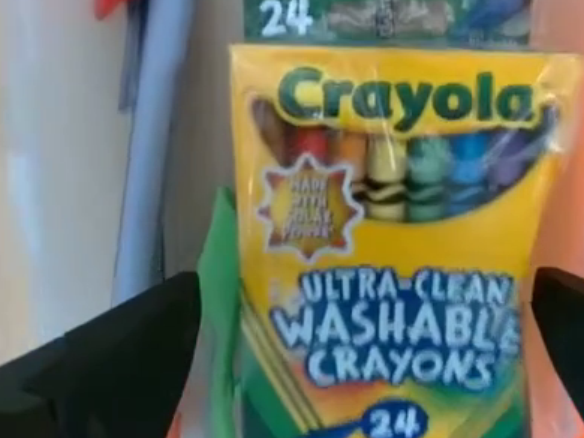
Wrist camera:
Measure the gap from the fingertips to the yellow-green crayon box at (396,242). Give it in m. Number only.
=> 0.015
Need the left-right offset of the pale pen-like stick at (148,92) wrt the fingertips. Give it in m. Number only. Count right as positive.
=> -0.057
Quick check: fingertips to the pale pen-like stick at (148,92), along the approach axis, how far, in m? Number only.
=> 0.036
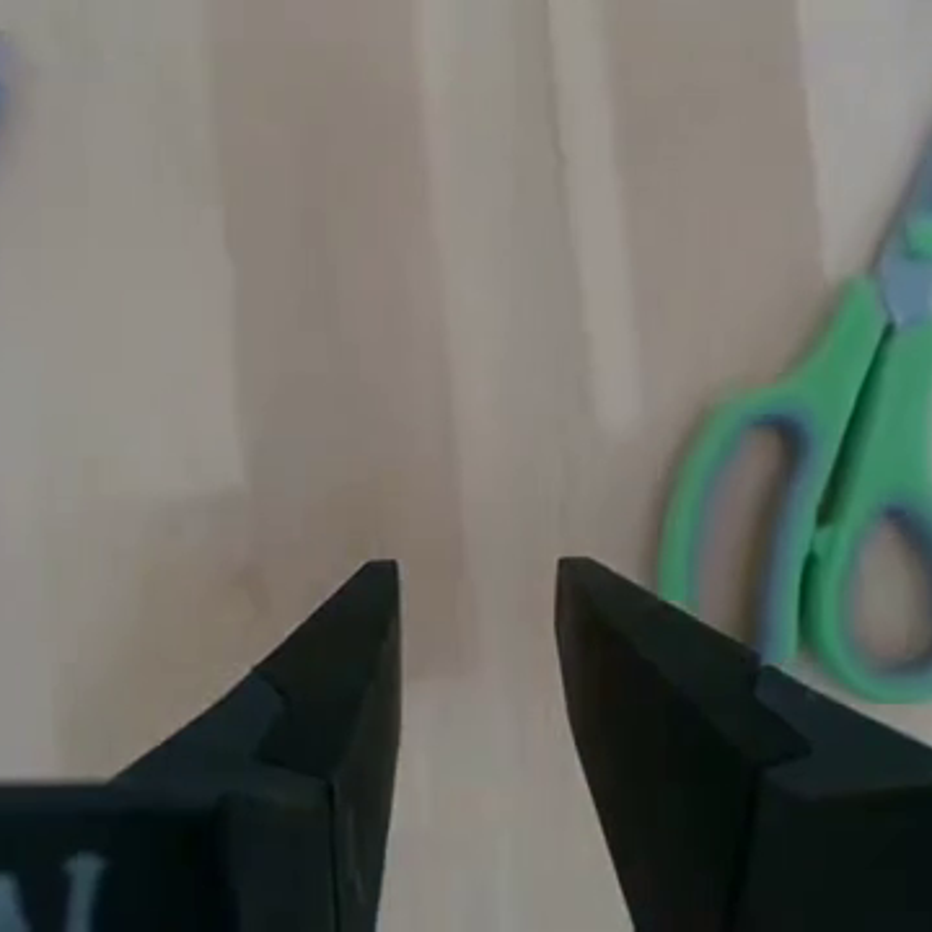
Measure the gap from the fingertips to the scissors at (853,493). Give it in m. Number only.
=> 0.122
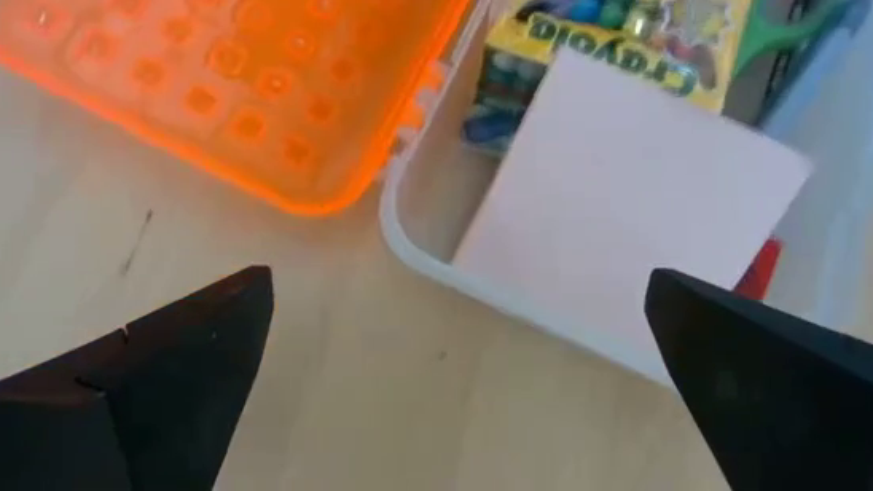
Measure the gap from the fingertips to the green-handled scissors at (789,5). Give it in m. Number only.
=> 0.192
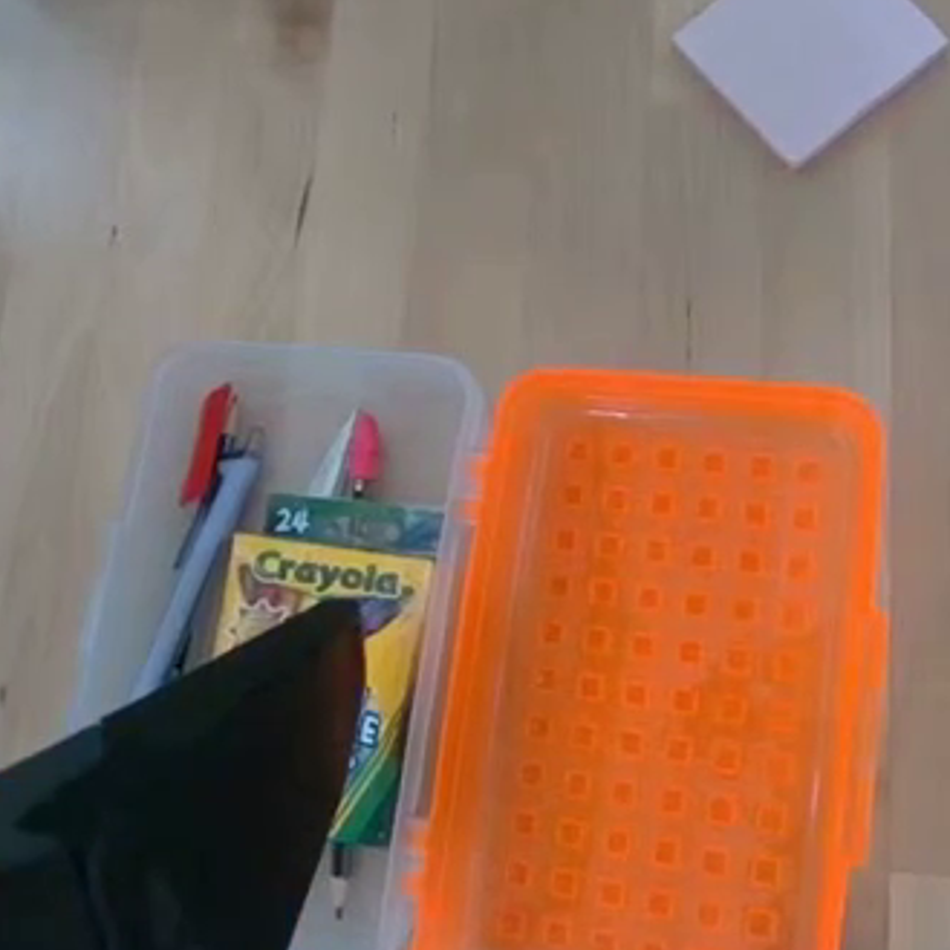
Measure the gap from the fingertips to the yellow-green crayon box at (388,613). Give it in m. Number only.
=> 0.231
